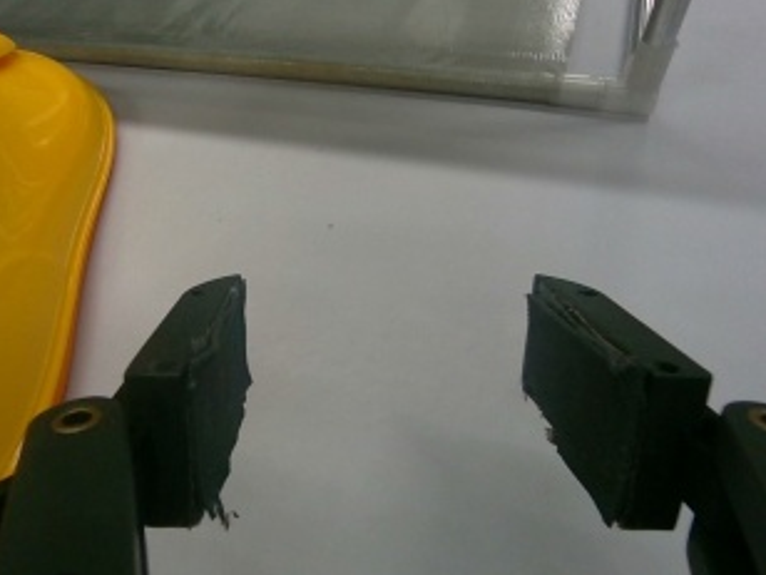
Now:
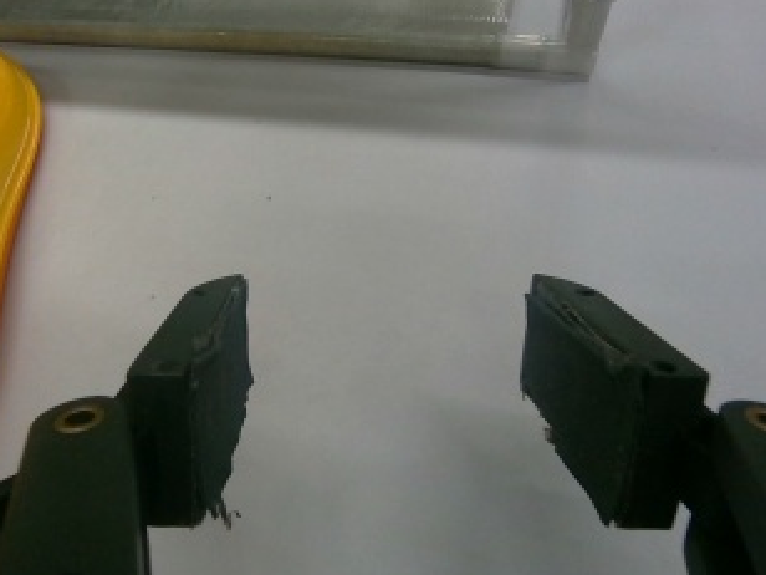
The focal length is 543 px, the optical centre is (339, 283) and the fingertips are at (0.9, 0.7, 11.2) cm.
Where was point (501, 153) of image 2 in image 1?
[556, 190]
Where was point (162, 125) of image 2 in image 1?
[227, 149]
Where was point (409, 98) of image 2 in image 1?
[467, 132]
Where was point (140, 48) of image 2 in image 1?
[207, 73]
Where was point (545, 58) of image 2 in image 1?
[605, 98]
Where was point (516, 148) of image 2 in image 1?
[571, 186]
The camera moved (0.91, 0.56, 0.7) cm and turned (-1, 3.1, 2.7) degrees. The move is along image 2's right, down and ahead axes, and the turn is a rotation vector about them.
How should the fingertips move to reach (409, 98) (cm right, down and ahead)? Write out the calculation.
In image 1: (467, 132)
Lens distortion: small
Corrected for the turn = (467, 132) rotated by (1, -3.1, -2.7) degrees = (430, 118)
Parallax in x = 430 - 409 = 21 px
Pixels from centre = 430 - 339 = 91 px
Depth = (focal length · move right - pixels from centre · move ahead) / parallax = (543 · 0.91 - 91 · 0.7) / 21 = (494.13 - 63.7) / 21 = 430.43 / 21 = 20.5 cm
Right of the camera = (x - centre x) · depth / focal length = (409 - 339) · 20.5 / 543 = 2.6 cm
Down from the camera = (y - centre y) · depth / focal length = (98 - 283) · 20.5 / 543 = -7.0 cm
From the fingertips = (right, down, depth) - fingertips = (2.6, -7.0, 20.5) - (0.9, 0.7, 11.2) = (1.7, -7.7, 9.3) cm
Would closing now pinch that exact spot? no
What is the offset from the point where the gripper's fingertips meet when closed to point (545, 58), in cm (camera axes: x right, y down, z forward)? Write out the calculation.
In image 1: (605, 98)
Lens distortion: small
Corrected for the turn = (605, 98) rotated by (1, -3.1, -2.7) degrees = (562, 81)
Parallax in y = 81 - 58 = 23 px
Pixels from centre = 81 - 283 = -202 px
Depth = (focal length · move down - pixels from centre · move ahead) / parallax = (543 · 0.56 - (-202) · 0.7) / 23 = (304.08 - (-141.4)) / 23 = 445.48 / 23 = 19.4 cm
Right of the camera = (x - centre x) · depth / focal length = (545 - 339) · 19.4 / 543 = 7.4 cm
Down from the camera = (y - centre y) · depth / focal length = (58 - 283) · 19.4 / 543 = -8.0 cm
From the fingertips = (right, down, depth) - fingertips = (7.4, -8.0, 19.4) - (0.9, 0.7, 11.2) = (6.5, -8.7, 8.2) cm
Would closing now pinch that exact spot? no
